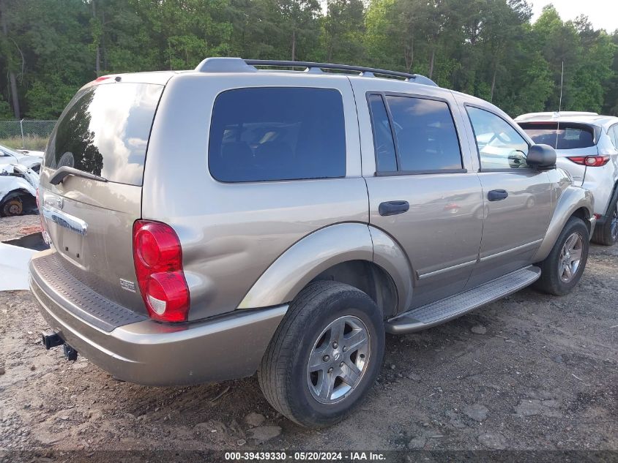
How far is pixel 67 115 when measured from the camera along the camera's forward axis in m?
3.03

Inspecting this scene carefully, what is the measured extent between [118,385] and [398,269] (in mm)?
1954

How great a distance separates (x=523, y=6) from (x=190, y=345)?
62298mm

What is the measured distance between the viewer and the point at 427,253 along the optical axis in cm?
318

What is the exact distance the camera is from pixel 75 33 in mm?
40424

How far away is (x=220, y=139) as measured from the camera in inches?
91.0

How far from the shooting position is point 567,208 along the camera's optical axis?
14.9 ft

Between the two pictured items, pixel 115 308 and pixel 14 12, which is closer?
pixel 115 308

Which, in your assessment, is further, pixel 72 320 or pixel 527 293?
pixel 527 293

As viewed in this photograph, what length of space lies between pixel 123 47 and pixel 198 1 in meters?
7.54

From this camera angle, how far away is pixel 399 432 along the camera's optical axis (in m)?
2.74

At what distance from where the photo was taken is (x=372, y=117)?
297cm

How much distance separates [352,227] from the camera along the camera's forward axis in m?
2.72

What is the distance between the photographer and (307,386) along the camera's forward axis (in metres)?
2.58

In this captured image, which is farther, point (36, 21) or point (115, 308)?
point (36, 21)

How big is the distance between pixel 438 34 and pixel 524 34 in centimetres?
1095

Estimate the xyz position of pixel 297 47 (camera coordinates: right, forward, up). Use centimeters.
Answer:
(-104, 4463, 1697)

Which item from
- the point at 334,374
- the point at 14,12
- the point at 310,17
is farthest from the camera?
the point at 310,17

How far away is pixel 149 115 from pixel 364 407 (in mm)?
2076

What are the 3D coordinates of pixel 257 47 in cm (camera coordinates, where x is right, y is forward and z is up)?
(-454, 4272, 1624)

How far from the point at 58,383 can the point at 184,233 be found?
177 centimetres

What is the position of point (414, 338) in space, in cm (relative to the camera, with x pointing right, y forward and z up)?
(85, 392, -86)

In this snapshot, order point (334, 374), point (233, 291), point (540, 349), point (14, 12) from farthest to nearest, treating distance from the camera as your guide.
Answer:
point (14, 12) > point (540, 349) > point (334, 374) > point (233, 291)
